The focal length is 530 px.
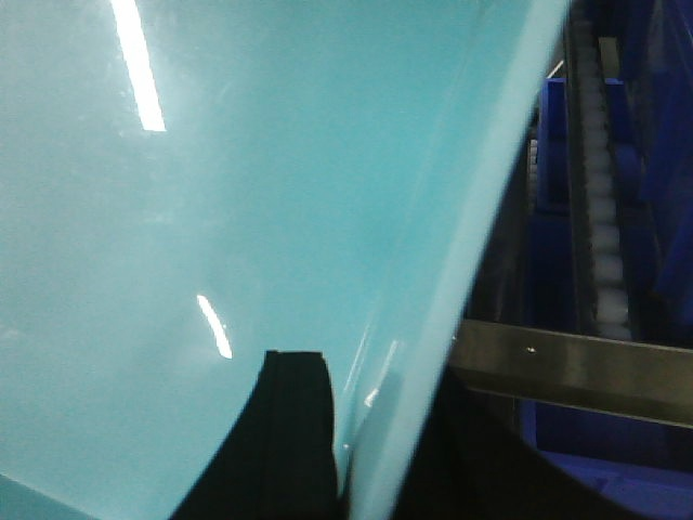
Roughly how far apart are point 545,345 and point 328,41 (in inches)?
10.41

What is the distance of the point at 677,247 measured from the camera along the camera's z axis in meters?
0.370

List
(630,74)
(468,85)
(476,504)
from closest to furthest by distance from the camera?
(476,504) → (468,85) → (630,74)

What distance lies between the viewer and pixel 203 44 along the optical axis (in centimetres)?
18.1

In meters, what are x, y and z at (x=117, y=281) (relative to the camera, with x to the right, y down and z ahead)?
(-0.079, 0.014, 0.187)

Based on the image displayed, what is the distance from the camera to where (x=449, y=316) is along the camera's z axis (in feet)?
0.304

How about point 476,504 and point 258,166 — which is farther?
point 258,166

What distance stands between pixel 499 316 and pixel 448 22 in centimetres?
29.0

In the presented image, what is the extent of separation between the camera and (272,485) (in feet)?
0.230

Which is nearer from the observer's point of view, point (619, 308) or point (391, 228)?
point (391, 228)

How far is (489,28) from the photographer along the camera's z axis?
15.2cm

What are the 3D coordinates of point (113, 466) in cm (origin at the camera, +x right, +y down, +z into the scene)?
(-8.0, 7.7, 18.6)

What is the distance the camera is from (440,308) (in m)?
0.096

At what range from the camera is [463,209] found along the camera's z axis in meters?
0.109

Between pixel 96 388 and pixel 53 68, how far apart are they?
110 mm

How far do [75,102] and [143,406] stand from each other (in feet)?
0.350

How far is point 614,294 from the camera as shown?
42.0cm

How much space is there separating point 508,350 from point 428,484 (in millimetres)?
307

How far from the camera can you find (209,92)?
182mm

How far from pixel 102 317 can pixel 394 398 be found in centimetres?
13.4

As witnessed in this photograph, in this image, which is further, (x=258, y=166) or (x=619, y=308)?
(x=619, y=308)

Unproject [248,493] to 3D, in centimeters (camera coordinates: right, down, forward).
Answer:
(-1.2, 3.2, 6.8)

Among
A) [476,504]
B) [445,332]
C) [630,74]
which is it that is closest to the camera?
[476,504]
